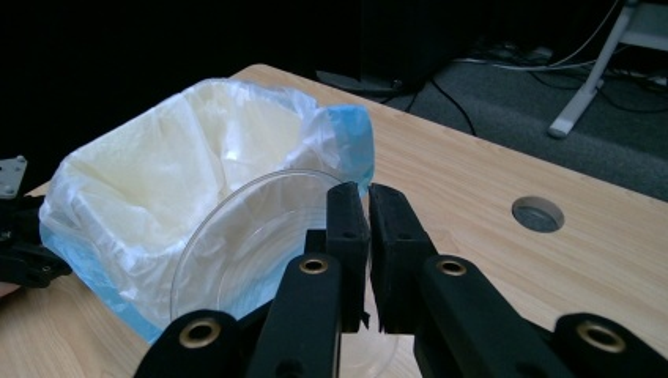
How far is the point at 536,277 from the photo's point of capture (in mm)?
308

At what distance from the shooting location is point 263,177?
0.734 feet

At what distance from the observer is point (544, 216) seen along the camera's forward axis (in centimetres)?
36.6

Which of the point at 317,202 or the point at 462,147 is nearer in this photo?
the point at 317,202

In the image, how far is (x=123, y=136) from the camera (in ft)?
0.944

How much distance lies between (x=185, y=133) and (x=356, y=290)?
294mm

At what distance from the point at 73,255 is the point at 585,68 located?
83.16 inches

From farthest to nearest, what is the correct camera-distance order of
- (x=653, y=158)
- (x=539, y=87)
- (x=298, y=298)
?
(x=539, y=87)
(x=653, y=158)
(x=298, y=298)

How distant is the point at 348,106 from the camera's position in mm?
236

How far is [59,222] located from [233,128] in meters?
0.160

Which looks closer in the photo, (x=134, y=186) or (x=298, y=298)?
(x=298, y=298)

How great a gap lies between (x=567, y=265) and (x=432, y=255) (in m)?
0.311

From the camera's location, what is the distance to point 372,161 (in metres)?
0.259

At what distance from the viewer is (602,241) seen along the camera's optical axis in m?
0.326

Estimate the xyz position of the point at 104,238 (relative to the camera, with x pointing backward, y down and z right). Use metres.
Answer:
(-0.214, 0.031, -0.144)

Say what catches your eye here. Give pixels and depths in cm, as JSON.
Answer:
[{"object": "bin", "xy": [158, 172], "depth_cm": 31.1}]

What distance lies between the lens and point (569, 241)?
0.330 m

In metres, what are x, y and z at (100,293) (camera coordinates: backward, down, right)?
(-0.241, 0.074, -0.165)
